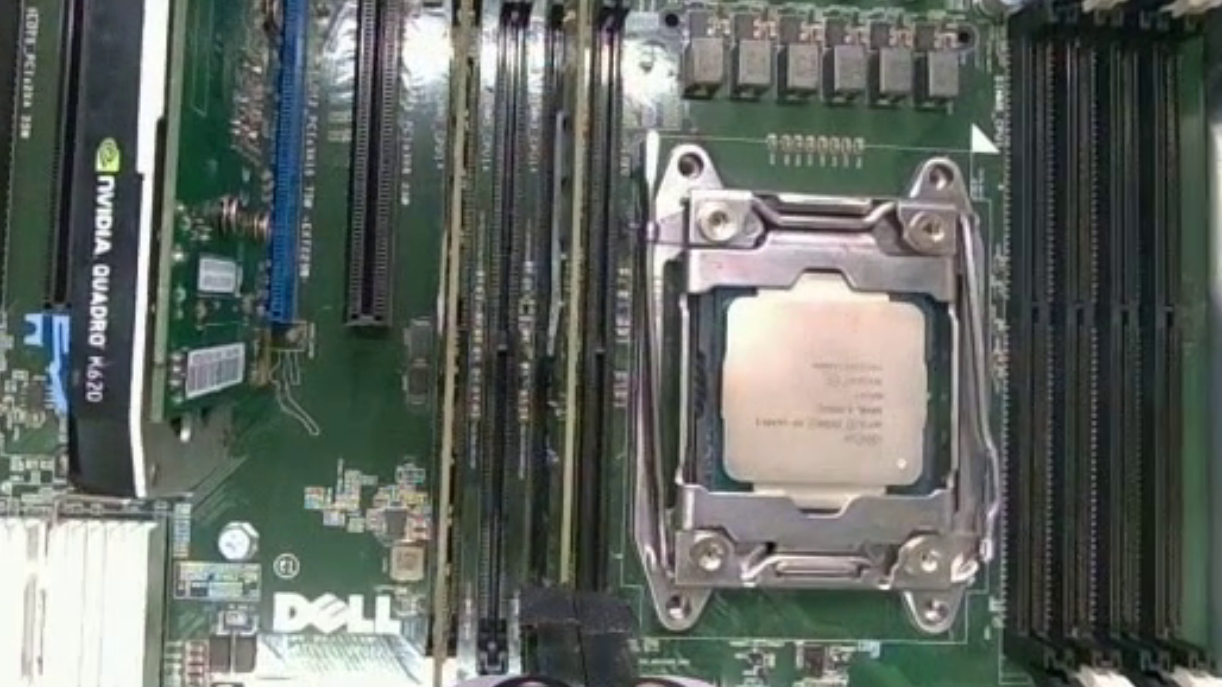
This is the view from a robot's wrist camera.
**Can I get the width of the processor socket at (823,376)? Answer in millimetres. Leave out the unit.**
44

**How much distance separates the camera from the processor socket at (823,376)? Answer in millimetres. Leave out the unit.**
197

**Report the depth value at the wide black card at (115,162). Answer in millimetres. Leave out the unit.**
131

